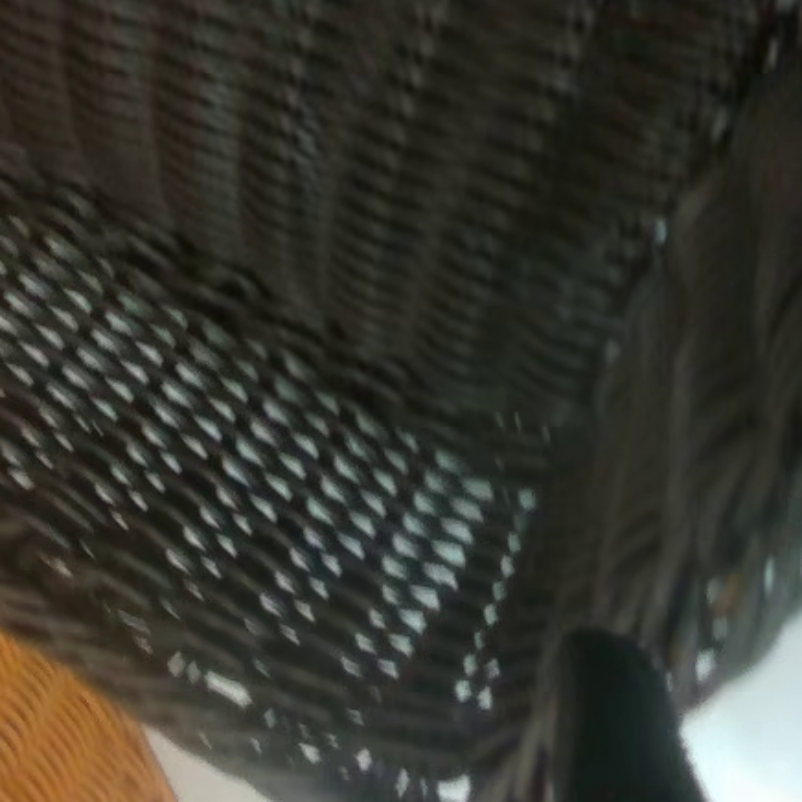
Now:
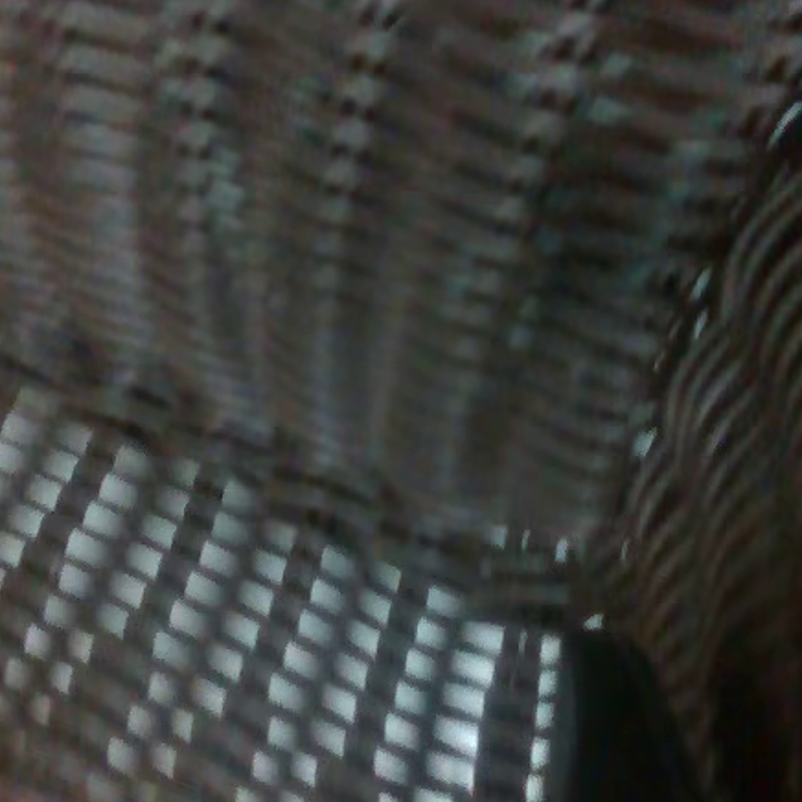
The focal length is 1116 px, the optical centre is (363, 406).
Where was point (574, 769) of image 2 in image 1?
on the gripper
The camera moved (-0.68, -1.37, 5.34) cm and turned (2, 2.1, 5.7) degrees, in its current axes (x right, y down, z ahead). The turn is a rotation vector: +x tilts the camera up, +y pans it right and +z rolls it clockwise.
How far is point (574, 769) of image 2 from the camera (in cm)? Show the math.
In image 1: it moves with the camera, so can't triangulate
Depth by eye ≈ 9.4 cm
